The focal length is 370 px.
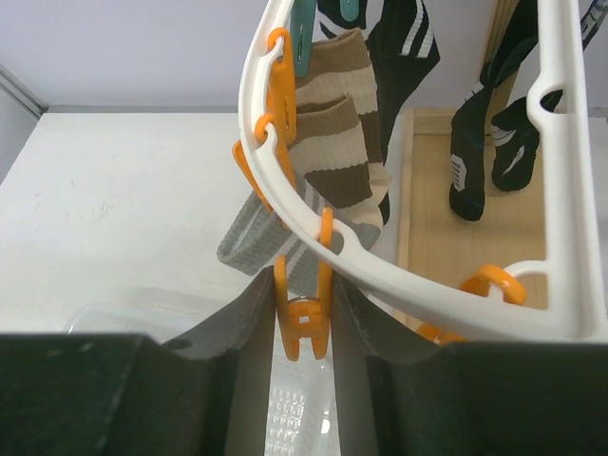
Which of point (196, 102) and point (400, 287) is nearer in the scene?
point (400, 287)

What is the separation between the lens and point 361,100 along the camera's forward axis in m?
0.255

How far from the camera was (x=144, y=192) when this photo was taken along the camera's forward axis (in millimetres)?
703

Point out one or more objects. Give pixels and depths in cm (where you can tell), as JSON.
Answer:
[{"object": "orange clip", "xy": [304, 328], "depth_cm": 14.0}, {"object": "brown striped sock", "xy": [332, 133]}, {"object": "hanger", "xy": [568, 190]}]

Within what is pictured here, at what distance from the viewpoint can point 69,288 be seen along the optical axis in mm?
627

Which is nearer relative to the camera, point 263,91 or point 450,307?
point 450,307

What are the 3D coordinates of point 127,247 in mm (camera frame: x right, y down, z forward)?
(-303, 30, 649)

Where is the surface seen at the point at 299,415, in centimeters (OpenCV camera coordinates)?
(-1.0, 23.8, 49.1)

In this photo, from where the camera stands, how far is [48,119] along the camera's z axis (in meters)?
0.848

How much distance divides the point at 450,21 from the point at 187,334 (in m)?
0.592

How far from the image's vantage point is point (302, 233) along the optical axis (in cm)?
13.1

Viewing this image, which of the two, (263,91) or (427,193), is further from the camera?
(427,193)

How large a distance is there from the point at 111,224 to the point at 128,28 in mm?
334

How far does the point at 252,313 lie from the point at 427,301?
50mm

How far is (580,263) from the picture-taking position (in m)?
0.115

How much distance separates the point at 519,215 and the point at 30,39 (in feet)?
2.916

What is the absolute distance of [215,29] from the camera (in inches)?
24.66

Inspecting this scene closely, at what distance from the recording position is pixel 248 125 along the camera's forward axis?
16.3 centimetres
